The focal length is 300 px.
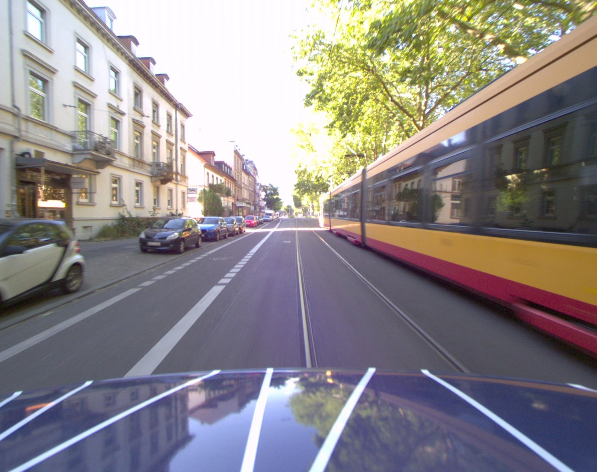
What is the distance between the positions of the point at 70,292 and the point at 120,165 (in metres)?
14.7

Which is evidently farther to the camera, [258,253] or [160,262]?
[258,253]

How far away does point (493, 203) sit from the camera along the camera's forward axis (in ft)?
19.0

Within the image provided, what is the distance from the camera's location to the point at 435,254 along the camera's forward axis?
5.79m

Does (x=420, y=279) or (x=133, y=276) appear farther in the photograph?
(x=133, y=276)

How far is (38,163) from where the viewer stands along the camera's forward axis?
10.4m

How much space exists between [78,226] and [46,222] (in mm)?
1744

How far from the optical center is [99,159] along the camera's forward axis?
1474 centimetres

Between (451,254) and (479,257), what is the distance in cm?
75

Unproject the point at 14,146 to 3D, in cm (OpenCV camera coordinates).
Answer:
(-1115, -348, 1057)

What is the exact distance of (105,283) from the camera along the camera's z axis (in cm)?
739

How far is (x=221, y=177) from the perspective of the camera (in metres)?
46.1

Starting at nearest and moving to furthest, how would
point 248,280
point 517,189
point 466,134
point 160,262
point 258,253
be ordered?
point 517,189 < point 466,134 < point 248,280 < point 160,262 < point 258,253

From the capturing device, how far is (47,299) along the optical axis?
206 inches

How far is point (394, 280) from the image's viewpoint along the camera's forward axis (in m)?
7.74

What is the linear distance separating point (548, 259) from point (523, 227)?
1.85ft

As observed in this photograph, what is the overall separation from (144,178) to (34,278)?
725 inches

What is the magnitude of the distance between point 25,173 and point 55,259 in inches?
358

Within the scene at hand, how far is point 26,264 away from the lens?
4.75 meters

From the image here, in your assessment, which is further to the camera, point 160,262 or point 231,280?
point 160,262

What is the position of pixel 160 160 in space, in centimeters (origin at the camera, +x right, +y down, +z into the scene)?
(-1168, -637, 2393)

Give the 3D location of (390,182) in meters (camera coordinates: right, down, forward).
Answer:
(2.44, -1.49, 8.40)

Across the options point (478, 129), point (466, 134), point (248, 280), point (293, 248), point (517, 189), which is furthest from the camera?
point (293, 248)
